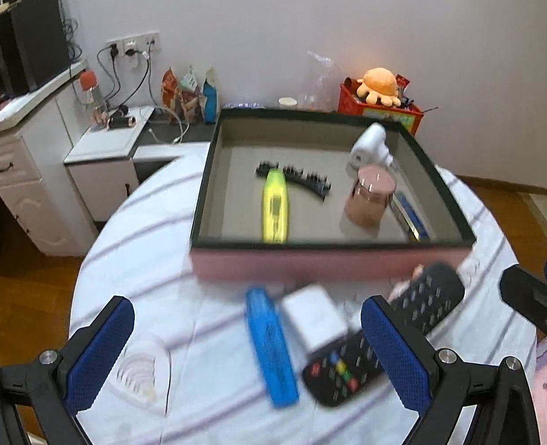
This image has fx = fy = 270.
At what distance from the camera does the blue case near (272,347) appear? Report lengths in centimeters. 19.9 cm
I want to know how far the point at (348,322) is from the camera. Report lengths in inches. 9.0 in
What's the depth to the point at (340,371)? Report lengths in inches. 7.3 in
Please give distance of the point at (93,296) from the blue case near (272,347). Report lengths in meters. 0.176 m
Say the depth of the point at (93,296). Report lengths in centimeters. 21.7 cm
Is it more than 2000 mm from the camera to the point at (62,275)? no
